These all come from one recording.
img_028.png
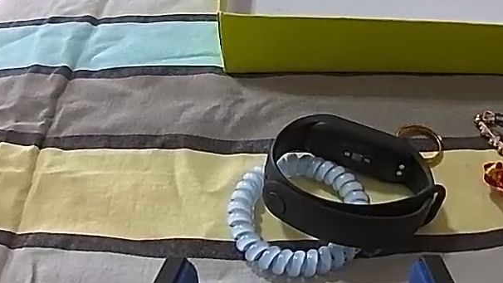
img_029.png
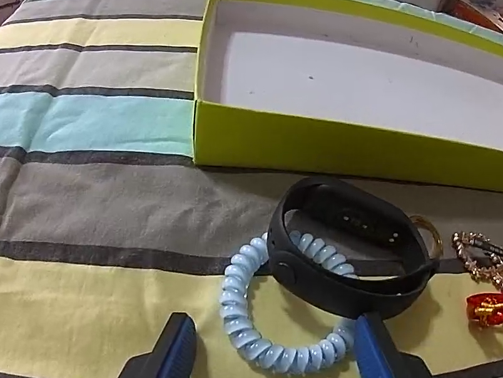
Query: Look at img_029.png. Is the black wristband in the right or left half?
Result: right
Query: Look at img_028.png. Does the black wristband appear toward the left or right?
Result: right
